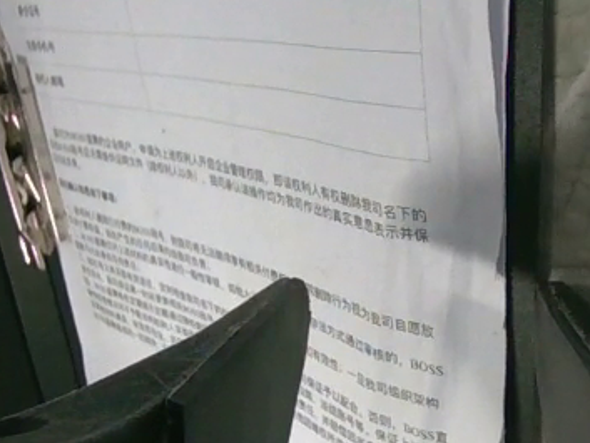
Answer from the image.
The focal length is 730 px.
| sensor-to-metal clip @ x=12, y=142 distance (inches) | 12 |
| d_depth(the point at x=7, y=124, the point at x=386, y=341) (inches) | 4 |
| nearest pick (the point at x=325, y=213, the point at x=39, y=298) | point at x=325, y=213 |
